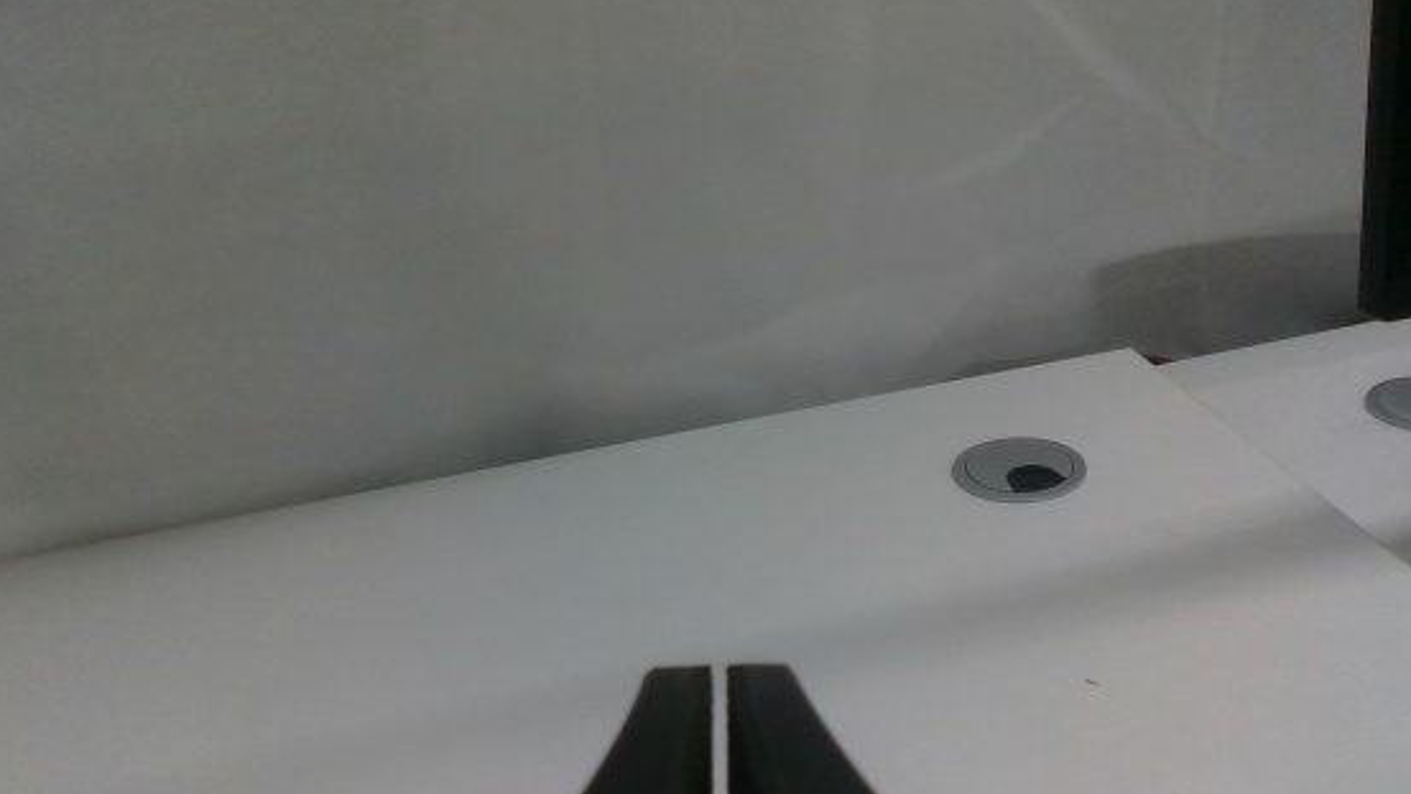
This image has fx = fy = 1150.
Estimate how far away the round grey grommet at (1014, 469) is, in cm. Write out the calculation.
Actual size: about 5.7 cm
Edge pixels: (952, 469), (1085, 469)
Apparent size = 1085 - 952 = 133 px
Distance = focal length * actual size / apparent size = 1150 * 5.7 / 133 = 49.3 cm
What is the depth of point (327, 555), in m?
0.537
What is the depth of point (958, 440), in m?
0.557
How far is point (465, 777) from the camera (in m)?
0.393
